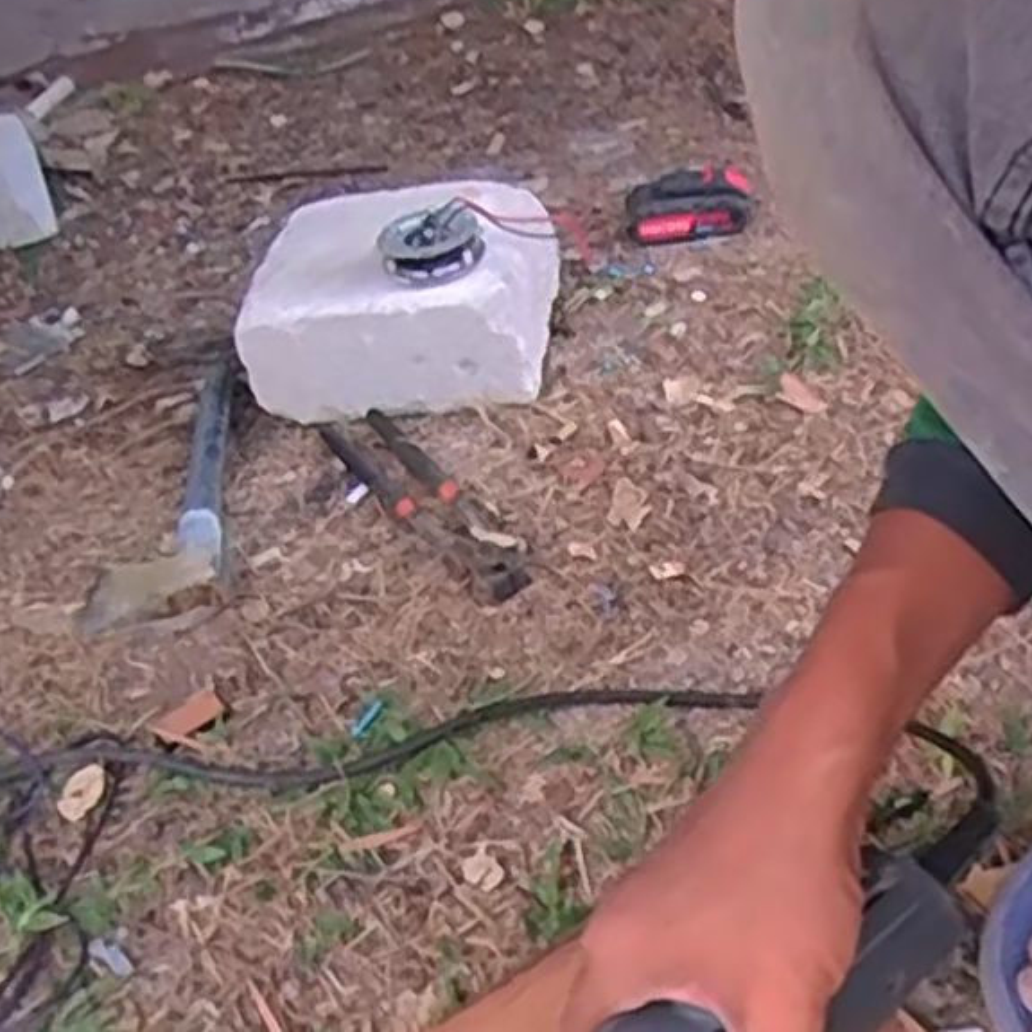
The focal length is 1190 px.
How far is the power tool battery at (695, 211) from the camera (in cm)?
106.2
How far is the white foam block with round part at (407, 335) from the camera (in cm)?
91.1
